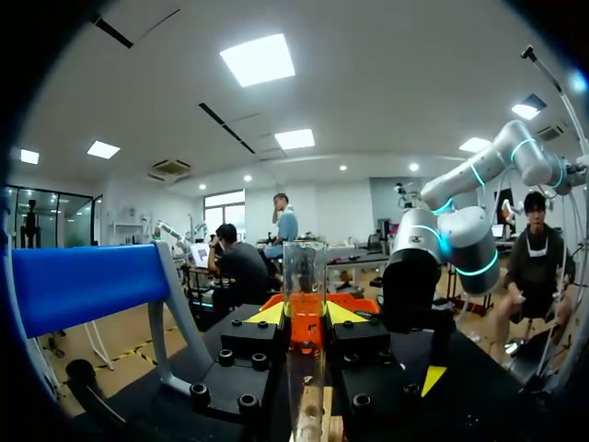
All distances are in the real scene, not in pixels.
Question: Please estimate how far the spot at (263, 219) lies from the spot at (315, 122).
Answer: The spot at (263, 219) and the spot at (315, 122) are 342 cm apart.

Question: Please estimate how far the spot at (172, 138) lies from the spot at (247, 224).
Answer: The spot at (172, 138) and the spot at (247, 224) are 349 cm apart.

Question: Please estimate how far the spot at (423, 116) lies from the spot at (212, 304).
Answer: The spot at (423, 116) and the spot at (212, 304) are 401 cm apart.

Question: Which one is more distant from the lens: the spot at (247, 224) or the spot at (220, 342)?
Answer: Ranking the spot at (247, 224) and the spot at (220, 342) by depth, the farther comes out as the spot at (247, 224).

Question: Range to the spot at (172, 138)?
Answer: Along the camera's viewing axis, the spot at (172, 138) is 229 cm out.

